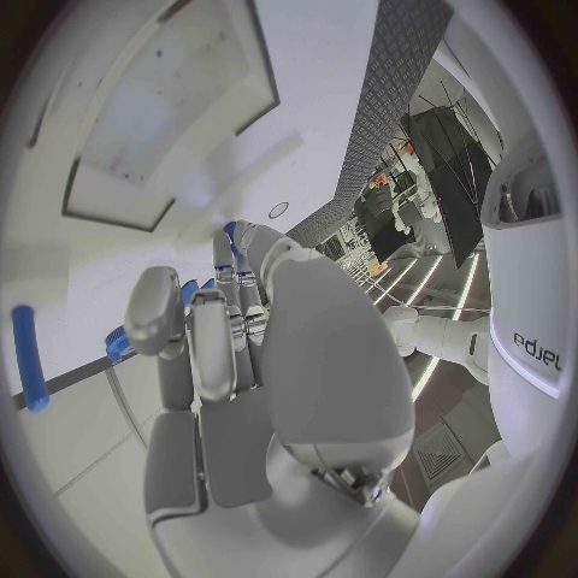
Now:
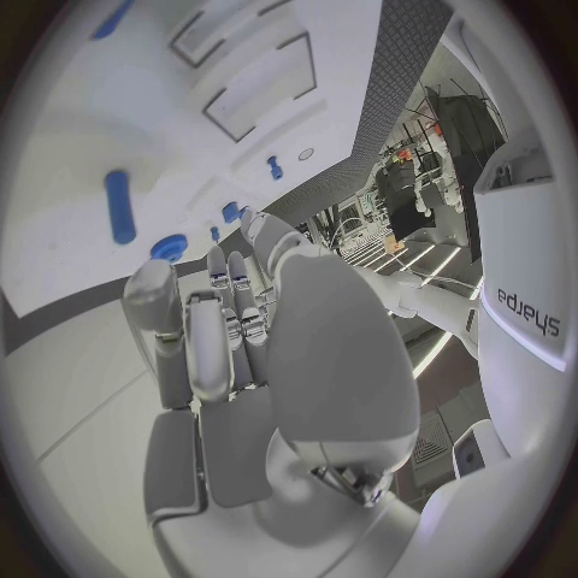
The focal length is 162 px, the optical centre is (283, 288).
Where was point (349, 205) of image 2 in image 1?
[331, 236]
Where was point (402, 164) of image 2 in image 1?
[379, 189]
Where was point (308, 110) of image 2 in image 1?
[276, 150]
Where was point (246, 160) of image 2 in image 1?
[193, 237]
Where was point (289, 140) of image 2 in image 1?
[252, 198]
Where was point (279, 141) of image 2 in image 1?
[237, 202]
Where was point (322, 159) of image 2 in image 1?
[300, 209]
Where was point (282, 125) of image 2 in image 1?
[236, 180]
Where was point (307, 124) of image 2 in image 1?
[276, 171]
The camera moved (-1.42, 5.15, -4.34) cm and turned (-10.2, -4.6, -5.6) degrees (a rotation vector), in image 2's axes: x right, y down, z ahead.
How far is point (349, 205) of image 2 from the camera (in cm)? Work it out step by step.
Same point in image 1: (331, 236)
Lens distortion: too large to triangulate
Depth ≈ 227.2 cm
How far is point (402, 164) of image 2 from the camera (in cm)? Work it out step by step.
Same point in image 1: (379, 189)
Lens distortion: too large to triangulate
Depth ≈ 112.0 cm
